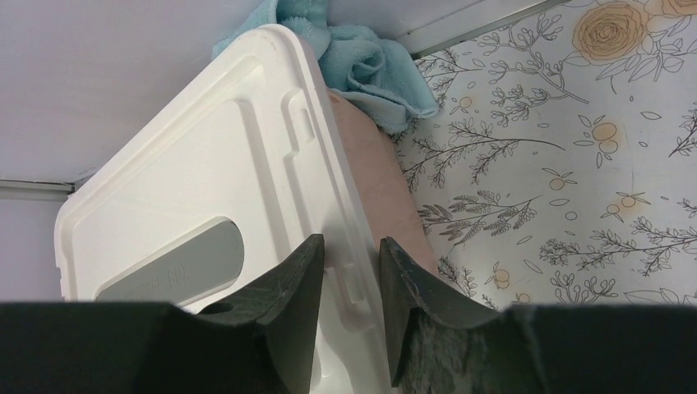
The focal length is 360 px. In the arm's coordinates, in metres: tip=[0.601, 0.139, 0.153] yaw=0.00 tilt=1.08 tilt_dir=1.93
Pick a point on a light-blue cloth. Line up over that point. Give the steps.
Light-blue cloth: at (371, 73)
Where the gripper would land: (350, 244)
Gap right in the picture: about -0.061 m (as if seen from straight overhead; perspective puts the point's pixel right of the landing spot)
Gap up in the picture: about 0.141 m
Picture right, in the arm's axes = (cos(yaw), sin(yaw)) = (cos(0.00), sin(0.00)) = (1.000, 0.000)
Picture up, in the arm's axes = (-sin(yaw), cos(yaw)) = (0.000, 1.000)
Move = gap right * picture right + gap up * picture up = -0.061 * (1.000, 0.000) + 0.141 * (0.000, 1.000) = (-0.061, 0.141) m
Goal = tip + move = (0.601, 0.139) + (-0.061, 0.141) = (0.540, 0.280) m
Distance to move = sqrt((-0.061)^2 + 0.141^2) = 0.154 m
Lined up already (within 0.02 m)? 0.154 >= 0.02, so no
